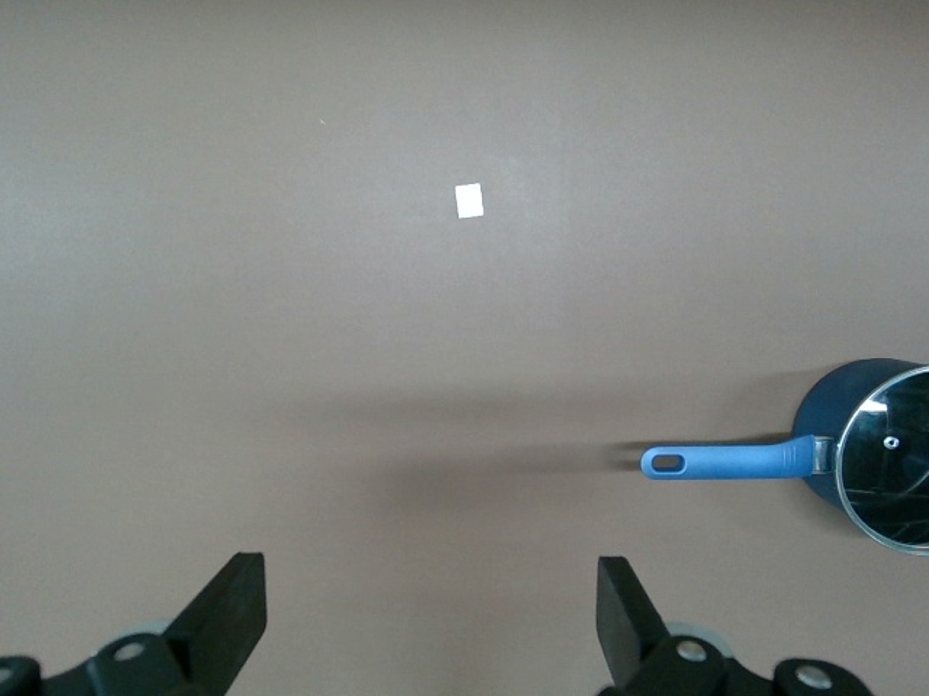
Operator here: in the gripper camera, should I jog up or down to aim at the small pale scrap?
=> Up
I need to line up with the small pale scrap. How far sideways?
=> Right by 10 millimeters
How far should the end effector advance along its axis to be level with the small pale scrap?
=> 397 millimeters
